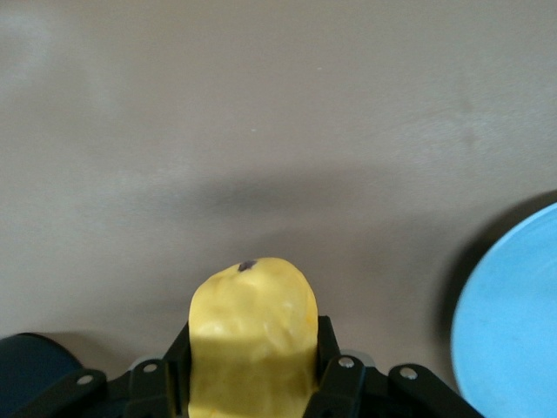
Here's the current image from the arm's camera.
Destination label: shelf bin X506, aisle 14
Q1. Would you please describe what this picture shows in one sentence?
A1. A black gripper holds a lumpy yellow object with a dark spot at its tip above a plain greyish surface, with part of a round, light blue object at the right.

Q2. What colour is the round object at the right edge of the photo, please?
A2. Light blue

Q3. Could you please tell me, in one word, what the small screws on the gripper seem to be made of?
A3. Metal

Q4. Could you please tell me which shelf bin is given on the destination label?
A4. Bin X506

Q5. How far is the point at [520, 132] from where the picture was taken?
A5. 213 mm

